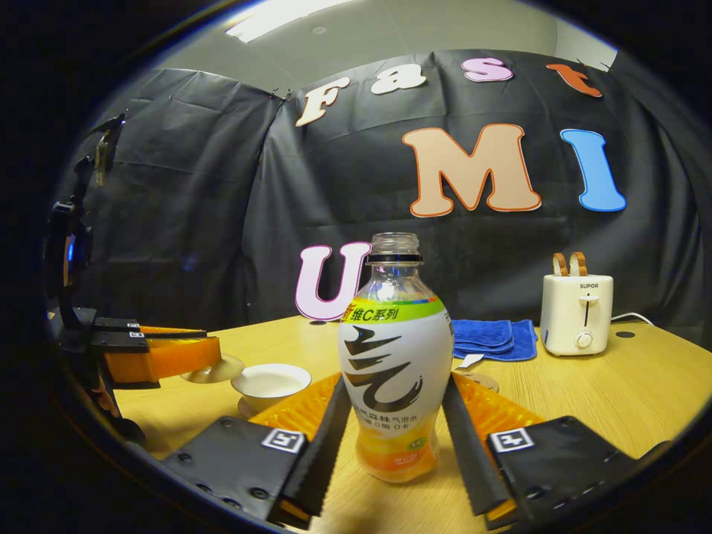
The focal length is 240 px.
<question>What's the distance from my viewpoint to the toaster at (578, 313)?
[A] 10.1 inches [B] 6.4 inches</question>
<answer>[A]</answer>
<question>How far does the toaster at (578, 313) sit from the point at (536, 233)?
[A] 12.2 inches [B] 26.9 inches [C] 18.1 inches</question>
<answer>[A]</answer>
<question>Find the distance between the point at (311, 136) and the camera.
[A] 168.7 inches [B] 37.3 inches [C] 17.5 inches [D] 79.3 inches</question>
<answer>[B]</answer>
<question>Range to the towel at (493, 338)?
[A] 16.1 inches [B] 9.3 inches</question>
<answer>[A]</answer>
